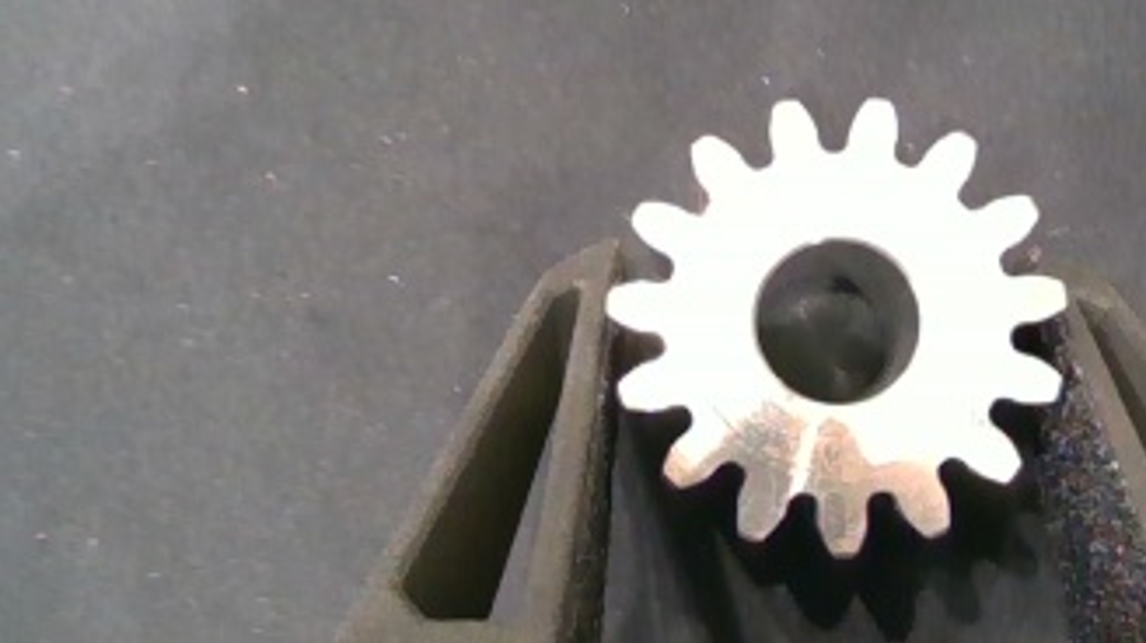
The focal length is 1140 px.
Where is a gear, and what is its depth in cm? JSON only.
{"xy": [836, 309], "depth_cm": 12.5}
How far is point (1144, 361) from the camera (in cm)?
10.4
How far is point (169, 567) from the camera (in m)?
0.13
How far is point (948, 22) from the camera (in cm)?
13.4
